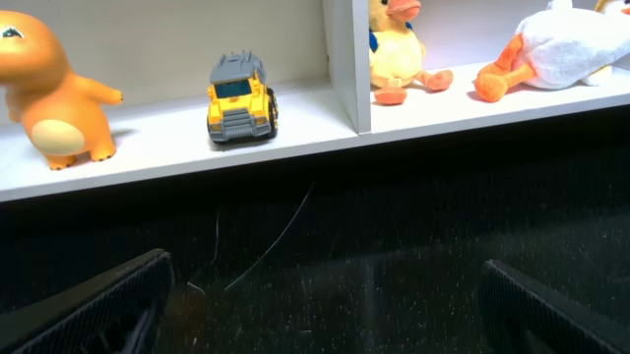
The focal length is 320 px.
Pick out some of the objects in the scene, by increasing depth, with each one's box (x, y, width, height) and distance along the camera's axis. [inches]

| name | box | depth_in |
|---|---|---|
| orange dinosaur toy | [0, 11, 123, 159] | 11.3 |
| yellow toy truck | [208, 51, 70, 94] | 11.5 |
| white goose plush toy | [474, 0, 156, 102] | 11.8 |
| yellow duck plush toy | [369, 0, 84, 105] | 14.3 |

